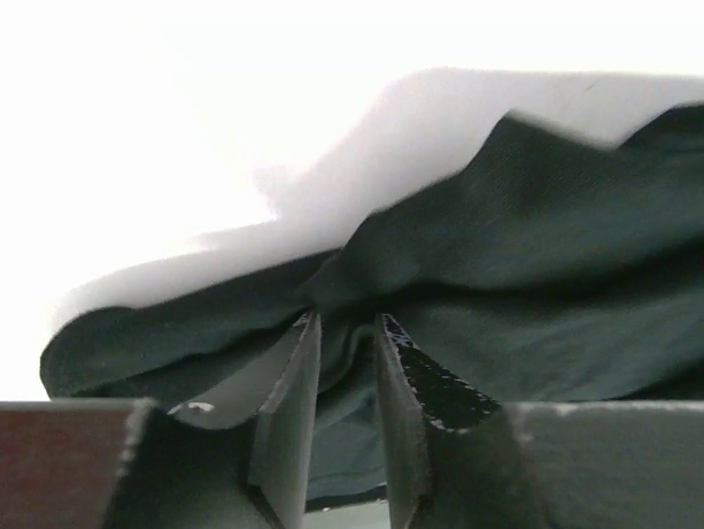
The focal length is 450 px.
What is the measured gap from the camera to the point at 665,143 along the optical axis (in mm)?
142

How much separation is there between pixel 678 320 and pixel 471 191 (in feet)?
0.375

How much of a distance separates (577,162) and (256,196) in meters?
0.097

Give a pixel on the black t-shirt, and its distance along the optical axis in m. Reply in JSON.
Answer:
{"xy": [532, 242], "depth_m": 0.145}

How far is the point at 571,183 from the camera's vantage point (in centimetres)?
13.6

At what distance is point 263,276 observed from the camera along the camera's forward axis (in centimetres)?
15.6

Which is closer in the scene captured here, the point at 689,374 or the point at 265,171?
the point at 265,171

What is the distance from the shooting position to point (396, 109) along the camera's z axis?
129 millimetres

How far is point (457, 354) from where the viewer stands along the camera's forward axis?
173mm

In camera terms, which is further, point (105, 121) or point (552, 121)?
point (552, 121)

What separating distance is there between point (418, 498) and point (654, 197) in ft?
0.439

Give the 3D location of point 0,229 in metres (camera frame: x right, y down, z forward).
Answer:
(-0.104, -0.010, 0.132)

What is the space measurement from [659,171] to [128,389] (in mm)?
197

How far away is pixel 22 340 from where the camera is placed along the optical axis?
0.162 m

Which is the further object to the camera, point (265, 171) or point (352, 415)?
point (352, 415)

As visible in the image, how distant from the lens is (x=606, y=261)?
0.162m

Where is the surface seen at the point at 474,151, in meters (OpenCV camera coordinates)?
(0.039, -0.036, 0.143)

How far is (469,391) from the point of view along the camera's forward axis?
0.273 feet
